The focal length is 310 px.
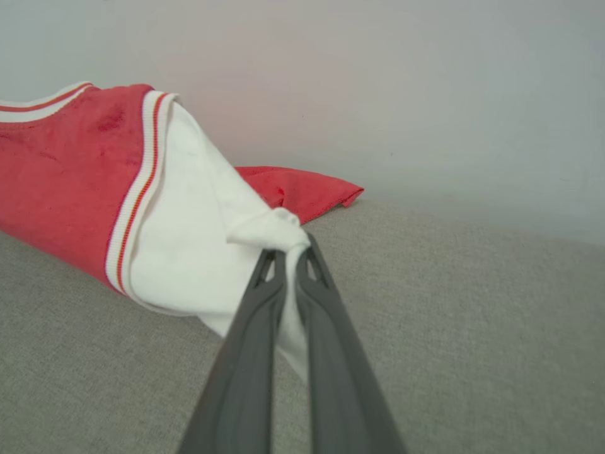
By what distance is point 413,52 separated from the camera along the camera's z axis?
34.0 cm

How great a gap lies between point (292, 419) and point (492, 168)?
386mm

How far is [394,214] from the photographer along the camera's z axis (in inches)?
12.39

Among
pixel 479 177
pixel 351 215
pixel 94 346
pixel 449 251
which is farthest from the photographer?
pixel 479 177

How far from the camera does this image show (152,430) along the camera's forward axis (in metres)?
0.177

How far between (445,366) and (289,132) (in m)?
0.363

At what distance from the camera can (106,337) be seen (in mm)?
217

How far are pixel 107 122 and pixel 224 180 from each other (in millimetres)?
73

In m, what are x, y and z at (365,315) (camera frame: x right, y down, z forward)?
(0.046, 0.065, 0.229)

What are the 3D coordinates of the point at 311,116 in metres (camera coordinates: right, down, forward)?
(0.012, -0.155, 0.430)

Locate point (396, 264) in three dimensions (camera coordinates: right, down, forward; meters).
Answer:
(0.079, 0.031, 0.264)

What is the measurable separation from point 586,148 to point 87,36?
0.701m

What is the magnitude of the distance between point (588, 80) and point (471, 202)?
0.608 ft

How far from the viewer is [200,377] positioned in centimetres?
19.8

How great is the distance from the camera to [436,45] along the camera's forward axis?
0.330m

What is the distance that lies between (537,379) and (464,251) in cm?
11.0

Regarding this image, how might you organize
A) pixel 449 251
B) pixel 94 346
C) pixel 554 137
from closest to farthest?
1. pixel 94 346
2. pixel 449 251
3. pixel 554 137

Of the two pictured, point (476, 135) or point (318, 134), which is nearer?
point (476, 135)

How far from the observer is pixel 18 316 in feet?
0.754

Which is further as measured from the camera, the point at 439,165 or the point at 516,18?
the point at 439,165

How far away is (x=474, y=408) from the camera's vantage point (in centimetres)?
18.7

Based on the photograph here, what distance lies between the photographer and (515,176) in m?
0.404

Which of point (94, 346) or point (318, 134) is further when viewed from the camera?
point (318, 134)
